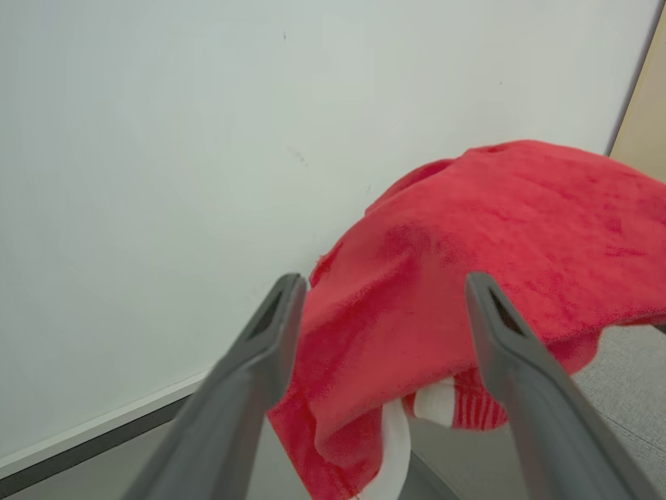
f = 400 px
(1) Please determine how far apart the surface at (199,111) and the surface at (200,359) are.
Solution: 15.5 in
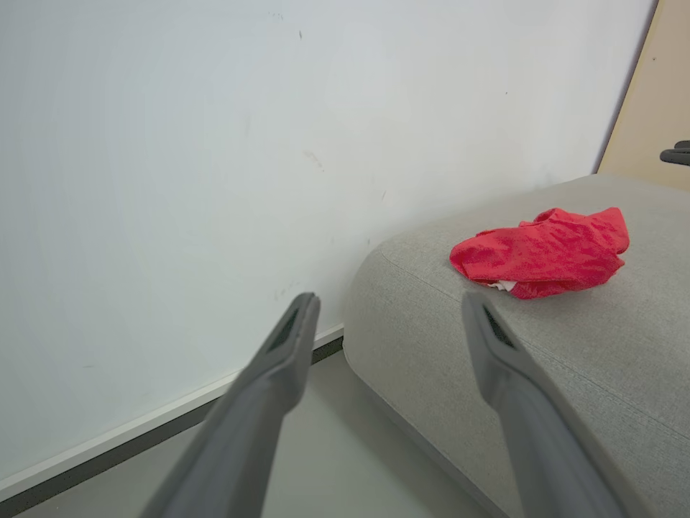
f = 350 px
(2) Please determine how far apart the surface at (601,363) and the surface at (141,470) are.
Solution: 25.6 in
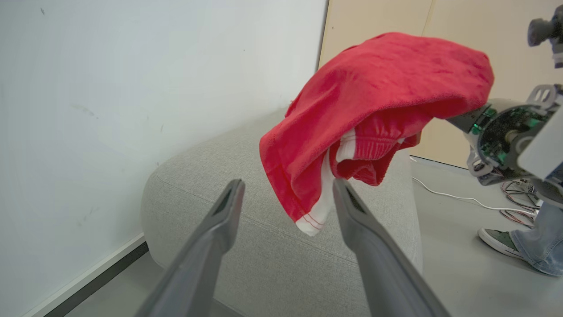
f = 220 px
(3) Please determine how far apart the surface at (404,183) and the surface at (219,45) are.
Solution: 25.6 in
